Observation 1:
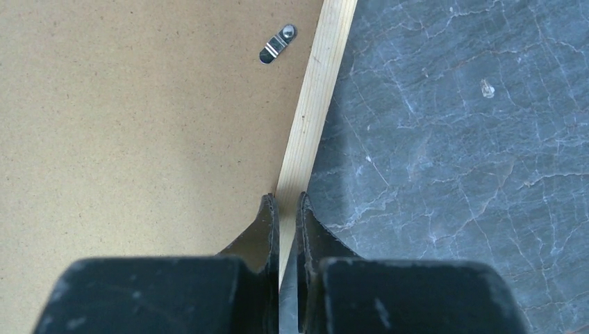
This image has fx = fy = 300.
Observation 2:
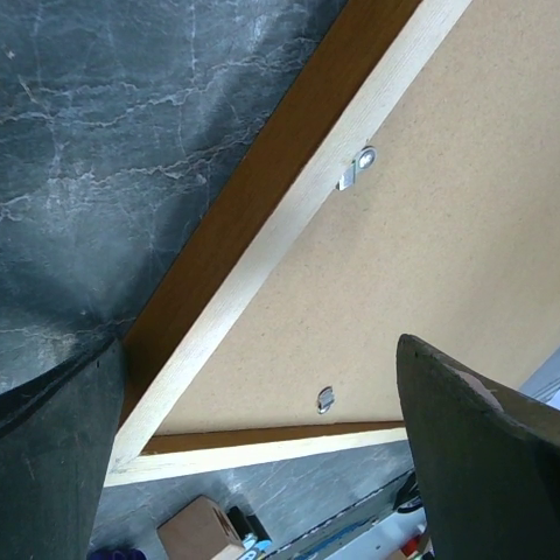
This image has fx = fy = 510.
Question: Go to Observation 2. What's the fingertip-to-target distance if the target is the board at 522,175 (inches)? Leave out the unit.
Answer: 6.0

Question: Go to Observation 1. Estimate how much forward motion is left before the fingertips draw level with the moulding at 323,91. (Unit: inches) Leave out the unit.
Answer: 1.5

